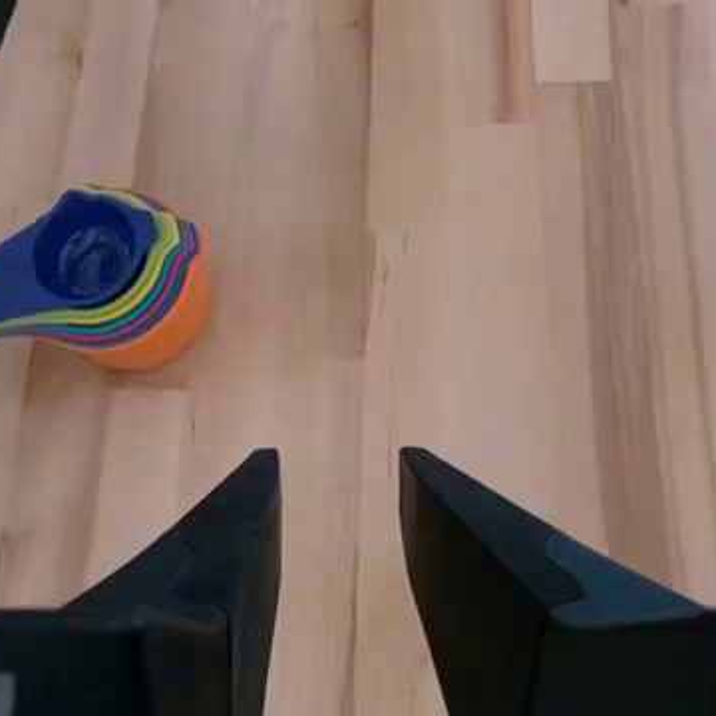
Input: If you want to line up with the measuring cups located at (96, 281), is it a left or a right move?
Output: left
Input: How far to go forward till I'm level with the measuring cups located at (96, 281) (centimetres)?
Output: ~19.5 centimetres
